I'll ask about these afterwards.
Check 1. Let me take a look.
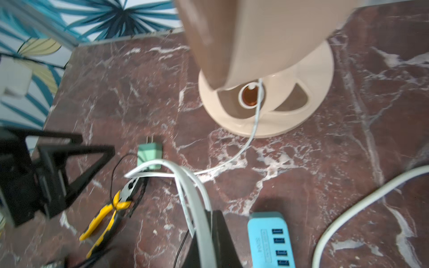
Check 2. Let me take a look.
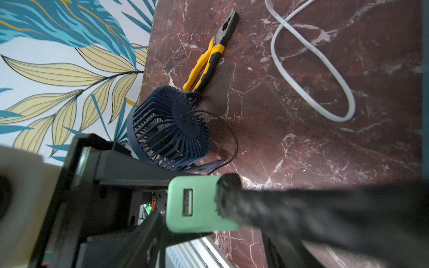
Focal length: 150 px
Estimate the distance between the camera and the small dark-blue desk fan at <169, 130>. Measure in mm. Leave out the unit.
219
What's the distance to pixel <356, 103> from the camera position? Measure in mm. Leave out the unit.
156
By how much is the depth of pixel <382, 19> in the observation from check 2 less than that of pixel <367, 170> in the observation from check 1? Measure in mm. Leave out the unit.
54
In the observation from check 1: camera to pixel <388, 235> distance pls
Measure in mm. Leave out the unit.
181
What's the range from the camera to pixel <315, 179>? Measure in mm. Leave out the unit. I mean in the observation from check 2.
177
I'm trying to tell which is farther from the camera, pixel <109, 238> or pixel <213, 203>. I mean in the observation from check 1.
pixel <109, 238>
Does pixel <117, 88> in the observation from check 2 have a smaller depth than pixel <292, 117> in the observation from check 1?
No
